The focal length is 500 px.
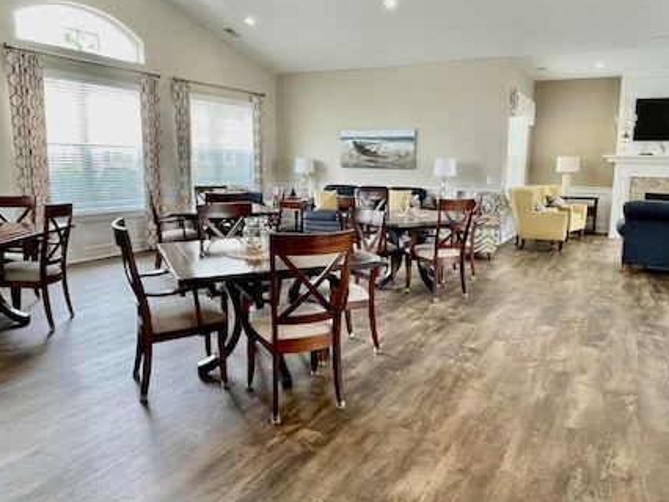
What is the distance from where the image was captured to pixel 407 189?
8808 mm

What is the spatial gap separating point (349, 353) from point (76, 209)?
4.89 meters

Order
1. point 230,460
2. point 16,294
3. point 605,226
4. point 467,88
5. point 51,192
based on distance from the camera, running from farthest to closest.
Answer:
point 605,226, point 467,88, point 51,192, point 16,294, point 230,460

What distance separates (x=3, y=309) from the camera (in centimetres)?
429

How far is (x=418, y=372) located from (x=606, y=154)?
8512 mm

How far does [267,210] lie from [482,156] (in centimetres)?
407

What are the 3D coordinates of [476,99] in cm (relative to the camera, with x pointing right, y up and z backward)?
(235, 250, -813)

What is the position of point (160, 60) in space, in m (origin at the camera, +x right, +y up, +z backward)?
(-2.55, 2.83, -7.54)

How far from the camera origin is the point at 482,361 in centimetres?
344

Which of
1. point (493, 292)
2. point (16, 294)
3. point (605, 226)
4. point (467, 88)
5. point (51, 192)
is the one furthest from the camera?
point (605, 226)

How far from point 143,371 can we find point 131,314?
1.76 metres

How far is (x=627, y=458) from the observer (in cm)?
229

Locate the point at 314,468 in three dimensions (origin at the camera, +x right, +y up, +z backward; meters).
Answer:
(-0.08, -0.97, -2.28)

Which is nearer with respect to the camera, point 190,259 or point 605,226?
point 190,259

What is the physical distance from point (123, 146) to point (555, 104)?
8.32 m

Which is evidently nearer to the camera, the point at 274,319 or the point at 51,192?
the point at 274,319

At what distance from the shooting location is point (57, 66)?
6.33 meters

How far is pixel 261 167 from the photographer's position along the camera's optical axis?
9525 mm

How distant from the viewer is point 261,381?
3.17 m

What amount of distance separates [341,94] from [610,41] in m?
4.50

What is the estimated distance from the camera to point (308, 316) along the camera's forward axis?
2705 millimetres

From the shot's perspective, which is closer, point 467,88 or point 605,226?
point 467,88

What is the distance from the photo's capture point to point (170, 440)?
2.52 meters
